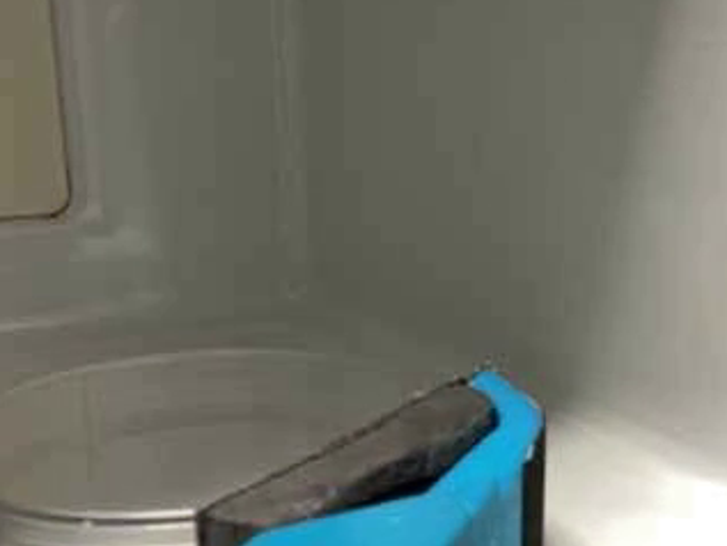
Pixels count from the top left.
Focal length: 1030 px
Please report the distance between the lens and the point at (271, 207). I need it in mm. Leave out the unit.
361
Please report the distance between the lens and the incubator at (657, 207). I need it in mm. Leave out the unit.
205
Please report the distance between the lens and the point at (230, 81). I need it in mm. Leave out the unit.
347
